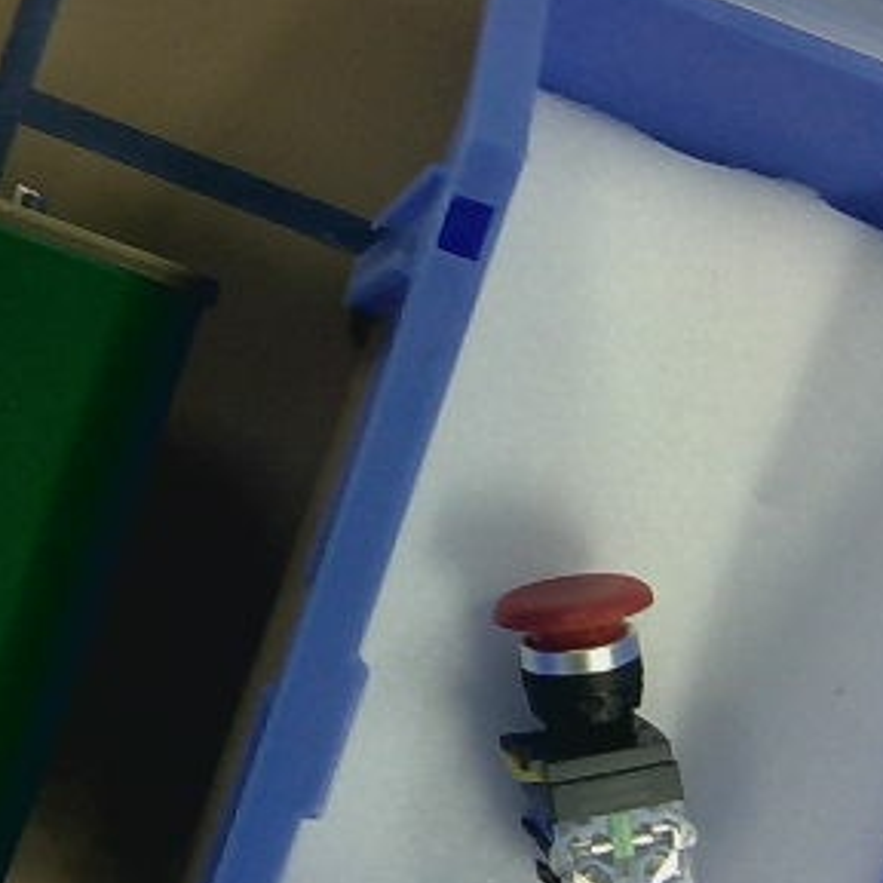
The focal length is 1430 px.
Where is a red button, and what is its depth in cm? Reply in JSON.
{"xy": [584, 611], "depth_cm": 33.5}
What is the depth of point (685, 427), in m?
0.371
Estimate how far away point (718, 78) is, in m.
0.344
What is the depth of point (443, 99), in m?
0.390
